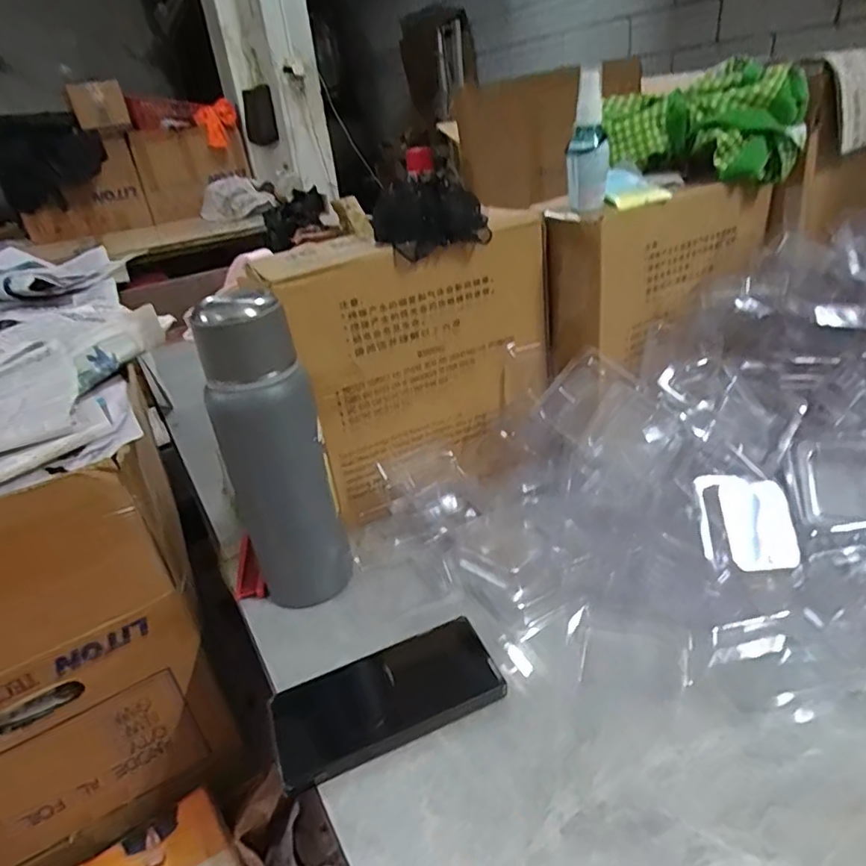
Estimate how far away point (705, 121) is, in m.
0.586
